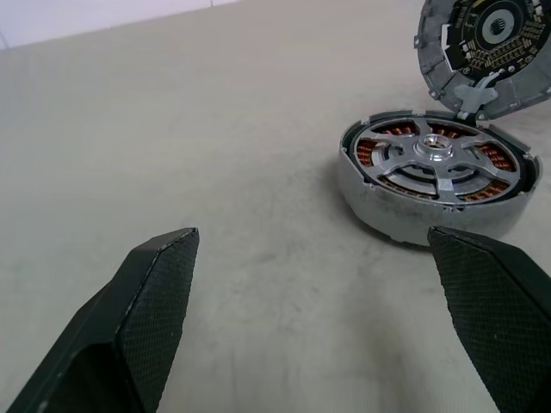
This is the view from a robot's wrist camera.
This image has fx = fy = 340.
Input: what depth is the spoked rotor at (435, 158) at
Measure in metres.
Output: approx. 0.167 m
Input: Check: the spot at (62, 275) nearer than 0.2 m to camera? Reply YES or NO.
Output: YES
Input: Could you estimate how far the spot at (332, 112) is from the camera? Measure in metres.
Output: approx. 0.257 m
